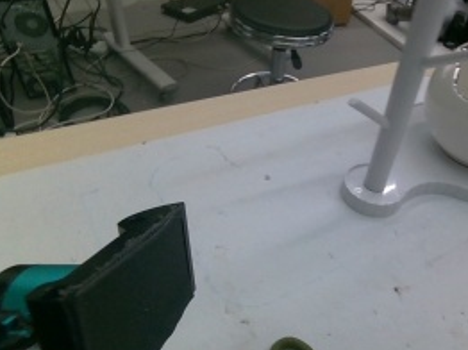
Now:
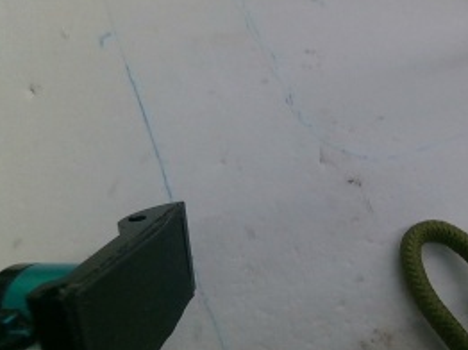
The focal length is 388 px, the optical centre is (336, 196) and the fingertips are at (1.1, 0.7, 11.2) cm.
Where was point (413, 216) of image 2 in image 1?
[278, 336]
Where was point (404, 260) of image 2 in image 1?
out of view
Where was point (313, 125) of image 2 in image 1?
[221, 292]
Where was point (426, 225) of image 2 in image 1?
[282, 340]
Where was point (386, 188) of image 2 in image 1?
[263, 322]
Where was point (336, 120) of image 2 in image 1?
[234, 287]
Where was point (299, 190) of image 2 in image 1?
[214, 331]
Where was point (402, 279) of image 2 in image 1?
out of view
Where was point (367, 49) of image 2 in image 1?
[253, 239]
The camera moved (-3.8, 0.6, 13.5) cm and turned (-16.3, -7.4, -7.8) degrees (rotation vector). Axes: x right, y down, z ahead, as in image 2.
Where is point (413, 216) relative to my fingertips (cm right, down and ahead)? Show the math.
Match in image 1: (278, 336)
Lens distortion: small
With the camera's turn undone = (278, 336) rotated by (16.3, 7.4, 7.8) degrees = (321, 214)
Disparity in x = 321 - 413 = -92 px
Pixels from centre = 321 - 336 = -15 px
Depth = (focal length · move right - pixels from centre · move ahead) / disparity = (388 · (-3.8) - (-15) · 13.5) / (-92) = (-1474.4 - (-202.5)) / (-92) = -1271.9 / (-92) = 13.8 cm
Right of the camera = (x - centre x) · depth / focal length = (413 - 336) · 13.8 / 388 = 2.7 cm
Down from the camera = (y - centre y) · depth / focal length = (216 - 196) · 13.8 / 388 = 0.7 cm
From the fingertips = (right, down, depth) - fingertips = (2.7, 0.7, 13.8) - (1.1, 0.7, 11.2) = (1.6, 0.0, 2.6) cm
Is that point where the fingertips would close? no
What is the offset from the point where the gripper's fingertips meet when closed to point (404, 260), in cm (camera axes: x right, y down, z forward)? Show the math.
Match in image 1: out of view, so can't triangulate
Estimated depth ≈ 12.5 cm
Right of the camera = (x - centre x) · depth / focal length = (404 - 336) · 12.5 / 388 = 2.2 cm
Down from the camera = (y - centre y) · depth / focal length = (260 - 196) · 12.5 / 388 = 2.1 cm
From the fingertips = (right, down, depth) - fingertips = (2.2, 2.1, 12.5) - (1.1, 0.7, 11.2) = (1.1, 1.4, 1.3) cm
Is that point where the fingertips would close? maybe
